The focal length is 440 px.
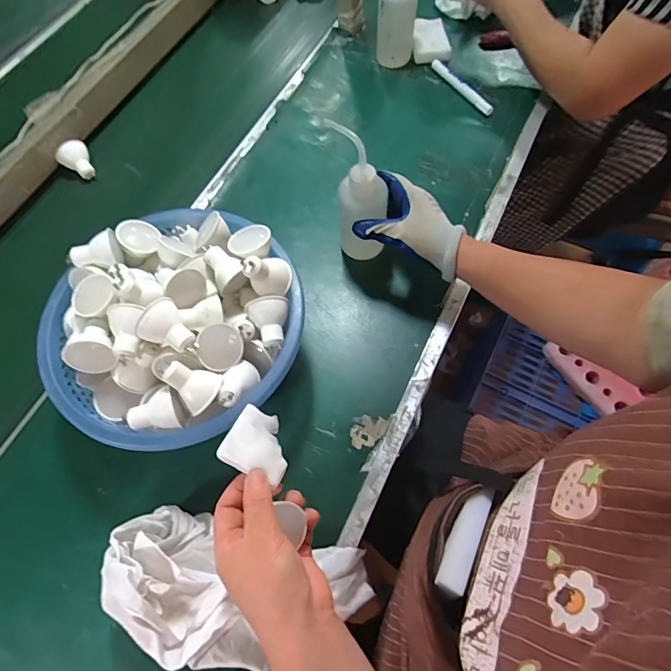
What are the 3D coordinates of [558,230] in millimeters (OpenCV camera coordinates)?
(471, -222, 922)

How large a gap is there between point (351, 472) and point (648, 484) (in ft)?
1.01

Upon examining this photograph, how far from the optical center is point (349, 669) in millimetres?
296

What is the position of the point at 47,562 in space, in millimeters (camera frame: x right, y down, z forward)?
(-302, 238, 458)

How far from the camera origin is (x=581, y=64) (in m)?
0.65

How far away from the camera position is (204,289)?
0.47 m

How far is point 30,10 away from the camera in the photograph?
85.1 centimetres

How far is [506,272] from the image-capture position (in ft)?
1.58

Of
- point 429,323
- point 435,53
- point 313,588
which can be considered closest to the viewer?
point 313,588

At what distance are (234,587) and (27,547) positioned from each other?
0.30m

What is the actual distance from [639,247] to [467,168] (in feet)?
1.85

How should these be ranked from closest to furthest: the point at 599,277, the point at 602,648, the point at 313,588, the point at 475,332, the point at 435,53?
the point at 602,648
the point at 313,588
the point at 599,277
the point at 435,53
the point at 475,332

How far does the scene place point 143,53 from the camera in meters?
0.75

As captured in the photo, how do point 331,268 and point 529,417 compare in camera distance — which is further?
point 529,417

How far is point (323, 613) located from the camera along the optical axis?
30.9 cm

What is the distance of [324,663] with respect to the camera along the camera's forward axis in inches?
11.24

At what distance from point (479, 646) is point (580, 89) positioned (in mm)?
753

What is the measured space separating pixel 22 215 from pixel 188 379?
0.49m

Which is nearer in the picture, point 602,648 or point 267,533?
point 602,648

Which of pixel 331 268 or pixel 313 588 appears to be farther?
pixel 331 268

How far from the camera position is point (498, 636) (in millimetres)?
262

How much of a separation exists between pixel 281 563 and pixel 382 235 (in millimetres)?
355

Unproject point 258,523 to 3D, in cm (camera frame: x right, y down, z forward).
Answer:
(-5.8, 14.0, 32.6)
